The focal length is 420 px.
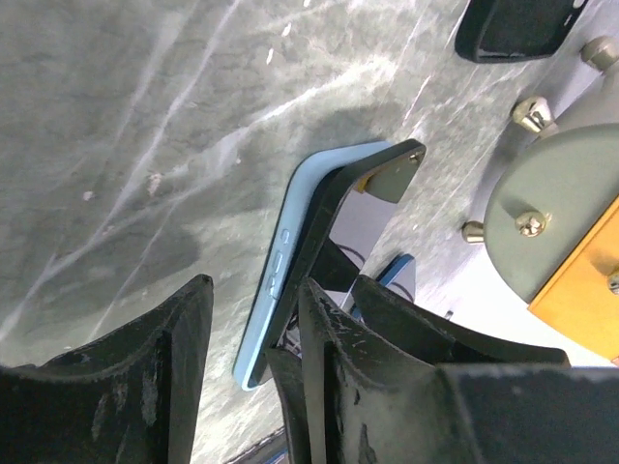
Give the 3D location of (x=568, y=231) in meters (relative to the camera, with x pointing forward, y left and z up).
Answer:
(0.358, -0.209, 0.000)

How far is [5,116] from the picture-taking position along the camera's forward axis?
8.1cm

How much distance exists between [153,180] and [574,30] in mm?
378

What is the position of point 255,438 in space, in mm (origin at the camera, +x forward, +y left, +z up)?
(354, 47, -178)

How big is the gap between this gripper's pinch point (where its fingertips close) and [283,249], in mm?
39

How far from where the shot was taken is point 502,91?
0.307 m

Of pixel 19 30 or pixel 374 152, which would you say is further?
pixel 374 152

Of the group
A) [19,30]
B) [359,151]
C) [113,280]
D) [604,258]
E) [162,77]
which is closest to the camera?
[19,30]

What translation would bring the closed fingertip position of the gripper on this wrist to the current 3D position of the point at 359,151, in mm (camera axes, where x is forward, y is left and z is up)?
(45, -42, 55)

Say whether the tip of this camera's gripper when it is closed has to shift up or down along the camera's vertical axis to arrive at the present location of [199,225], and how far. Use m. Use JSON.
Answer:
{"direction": "up", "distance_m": 0.021}

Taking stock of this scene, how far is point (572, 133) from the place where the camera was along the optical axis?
31.8 centimetres

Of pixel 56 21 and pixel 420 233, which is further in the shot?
pixel 420 233

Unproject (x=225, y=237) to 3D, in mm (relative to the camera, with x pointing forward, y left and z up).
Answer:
(161, 33, -2)

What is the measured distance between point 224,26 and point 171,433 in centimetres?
10.1

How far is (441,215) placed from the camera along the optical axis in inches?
14.77

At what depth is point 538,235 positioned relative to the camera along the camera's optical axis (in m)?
0.380

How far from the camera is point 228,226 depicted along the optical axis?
15.9cm

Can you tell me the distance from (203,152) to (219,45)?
3.2 cm

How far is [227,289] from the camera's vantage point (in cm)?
18.4

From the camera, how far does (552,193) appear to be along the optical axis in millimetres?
349

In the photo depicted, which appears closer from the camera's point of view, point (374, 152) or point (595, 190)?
point (374, 152)

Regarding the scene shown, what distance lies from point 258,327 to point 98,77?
0.149 m

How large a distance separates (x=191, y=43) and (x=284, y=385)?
159mm

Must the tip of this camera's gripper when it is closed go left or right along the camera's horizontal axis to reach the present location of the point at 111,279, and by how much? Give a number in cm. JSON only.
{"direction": "left", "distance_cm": 4.4}

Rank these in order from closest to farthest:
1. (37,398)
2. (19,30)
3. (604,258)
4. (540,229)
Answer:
1. (37,398)
2. (19,30)
3. (604,258)
4. (540,229)

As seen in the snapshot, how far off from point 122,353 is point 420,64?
0.180 m

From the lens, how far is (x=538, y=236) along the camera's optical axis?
15.00 inches
